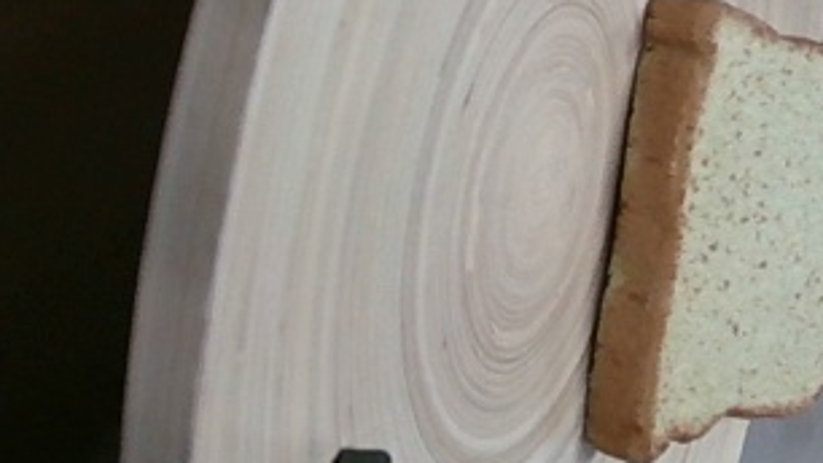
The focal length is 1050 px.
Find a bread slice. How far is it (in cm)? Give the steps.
Location: (759, 197)
Opposite edges: (724, 415), (783, 35)
Size in the image = sqrt((783 - 724)**2 + (415 - 35)**2) = 385 px
True size ~ 10.5 cm
Distance from the camera = focal length * true size / size in the image = 1050 * 10.5 / 385 = 28.6 cm
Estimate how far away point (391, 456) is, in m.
0.16
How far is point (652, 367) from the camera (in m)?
0.26
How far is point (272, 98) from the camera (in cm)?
9.8
